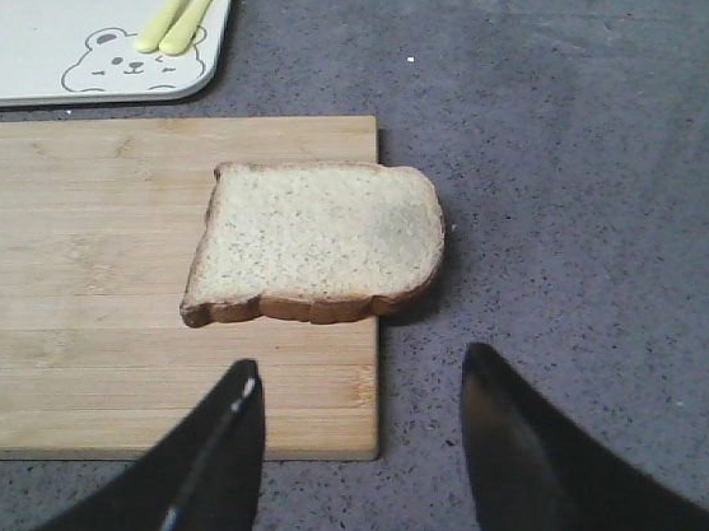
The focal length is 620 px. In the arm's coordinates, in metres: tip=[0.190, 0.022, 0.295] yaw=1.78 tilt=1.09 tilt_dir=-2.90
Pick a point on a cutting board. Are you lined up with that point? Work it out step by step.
Cutting board: at (77, 215)
Where the gripper would land if lowered vertically: below the image
Offset right in the image ≈ -0.190 m
Offset up in the image ≈ 0.214 m
Image right, in the arm's axes = (cos(yaw), sin(yaw)) = (cos(1.78), sin(1.78)) = (-0.208, 0.978)
Image up, in the arm's axes = (-sin(yaw), cos(yaw)) = (-0.978, -0.208)
Move = offset right × image right + offset up × image up = -0.190 × (-0.208, 0.978) + 0.214 × (-0.978, -0.208) = (-0.170, -0.230) m
New position = tip + move = (0.190, 0.022) + (-0.170, -0.230) = (0.020, -0.208) m
Length of the move = √((-0.170)² + (-0.230)²) = 0.286 m
Lined up (within 0.02 m)? 0.286 ≥ 0.02, so no
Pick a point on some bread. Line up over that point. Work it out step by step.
Bread: at (321, 242)
Where the gripper would land if lowered vertically: below the image
Offset right in the image ≈ -0.036 m
Offset up in the image ≈ 0.174 m
Image right, in the arm's axes = (cos(yaw), sin(yaw)) = (cos(1.78), sin(1.78)) = (-0.208, 0.978)
Image up, in the arm's axes = (-sin(yaw), cos(yaw)) = (-0.978, -0.208)
Move = offset right × image right + offset up × image up = -0.036 × (-0.208, 0.978) + 0.174 × (-0.978, -0.208) = (-0.163, -0.071) m
New position = tip + move = (0.190, 0.022) + (-0.163, -0.071) = (0.027, -0.049) m
Length of the move = √((-0.163)² + (-0.071)²) = 0.178 m
Lined up before the move (within 0.02 m)? 0.178 ≥ 0.02, so no
